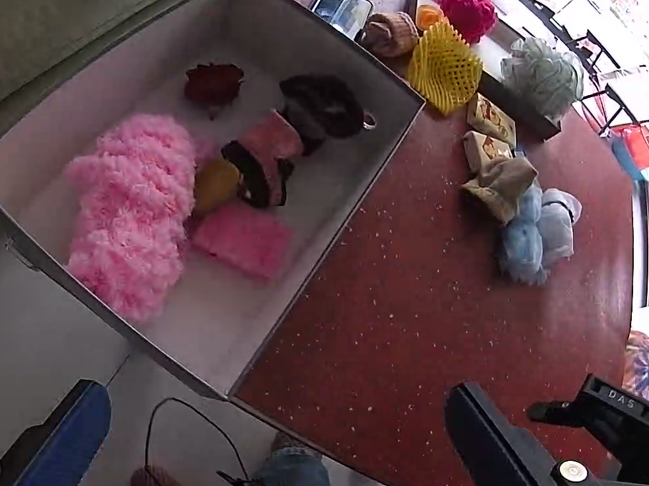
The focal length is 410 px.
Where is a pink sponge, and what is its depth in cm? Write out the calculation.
Pixel: (242, 240)
Edges: (203, 219), (286, 257)
Span in pixels = sqrt((286 - 203)**2 + (257 - 219)**2) = 91 px
Real span ~ 7.1 cm
Depth = focal length * real span / span in pixels = 410 * 7.1 / 91 = 32.0 cm
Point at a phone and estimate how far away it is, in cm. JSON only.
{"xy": [343, 7], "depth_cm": 45.6}
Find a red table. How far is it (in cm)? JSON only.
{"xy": [406, 317], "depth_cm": 36.3}
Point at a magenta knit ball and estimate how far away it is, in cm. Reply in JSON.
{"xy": [468, 10], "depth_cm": 47.3}
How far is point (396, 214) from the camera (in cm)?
39.1
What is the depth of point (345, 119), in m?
0.321
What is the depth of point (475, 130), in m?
0.474
